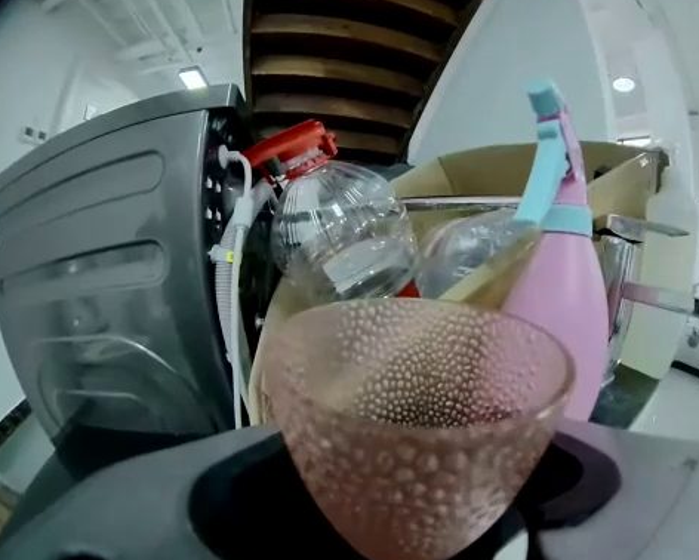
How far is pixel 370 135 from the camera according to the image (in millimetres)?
1797

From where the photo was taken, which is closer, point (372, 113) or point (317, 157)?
point (317, 157)

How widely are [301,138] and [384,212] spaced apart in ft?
0.470

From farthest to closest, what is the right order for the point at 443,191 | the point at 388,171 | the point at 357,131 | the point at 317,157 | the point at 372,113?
the point at 357,131
the point at 372,113
the point at 388,171
the point at 443,191
the point at 317,157

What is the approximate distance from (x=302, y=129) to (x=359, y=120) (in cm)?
171.3

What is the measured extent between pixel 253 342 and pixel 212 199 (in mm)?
173

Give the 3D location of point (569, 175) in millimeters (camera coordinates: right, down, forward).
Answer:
(110, -61, 78)

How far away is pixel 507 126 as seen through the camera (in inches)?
33.24

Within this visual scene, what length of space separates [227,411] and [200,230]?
0.221m

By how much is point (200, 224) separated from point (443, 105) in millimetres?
1908

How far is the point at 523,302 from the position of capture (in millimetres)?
102

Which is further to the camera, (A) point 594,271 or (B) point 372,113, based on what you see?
(B) point 372,113

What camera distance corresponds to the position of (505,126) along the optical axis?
33.72 inches

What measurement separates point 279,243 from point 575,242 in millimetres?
340

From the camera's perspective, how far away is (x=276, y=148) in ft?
0.844

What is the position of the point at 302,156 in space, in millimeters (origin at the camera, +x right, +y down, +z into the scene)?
(-70, -173, 306)

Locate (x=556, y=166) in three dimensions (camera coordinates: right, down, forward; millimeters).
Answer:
(84, -53, 66)

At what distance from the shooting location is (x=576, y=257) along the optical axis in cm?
7.9

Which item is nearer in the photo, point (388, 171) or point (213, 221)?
point (213, 221)

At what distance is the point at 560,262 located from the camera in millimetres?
83

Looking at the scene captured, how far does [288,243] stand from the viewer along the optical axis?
0.330 m

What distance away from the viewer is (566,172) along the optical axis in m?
0.076

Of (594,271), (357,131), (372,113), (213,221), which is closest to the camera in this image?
(594,271)
